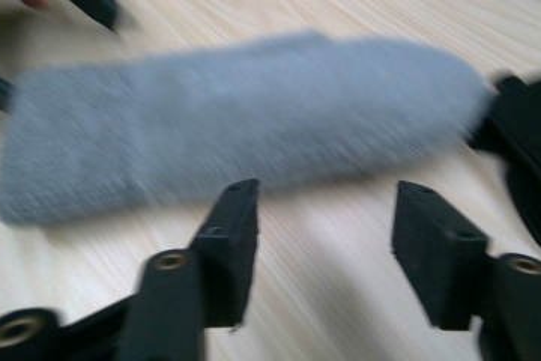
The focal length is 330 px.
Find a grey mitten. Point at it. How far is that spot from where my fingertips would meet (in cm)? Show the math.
Where the fingertips would meet: pixel (319, 199), depth ~ 11.2 cm
Grey mitten: pixel (232, 128), depth ~ 14.6 cm
Ahead = object depth - fingertip depth = 14.6 - 11.2 = 3.4 cm
Right of the fingertips ~ -3.6 cm
Down from the fingertips ~ -3.0 cm
Total distance = sqrt(ahead**2 + right**2 + down**2) = sqrt(3.4**2 + (-3.6)**2 + (-3.0)**2) = 5.8 cm
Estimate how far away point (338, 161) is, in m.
0.148
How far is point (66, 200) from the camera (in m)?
0.141
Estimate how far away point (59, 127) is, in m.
0.153
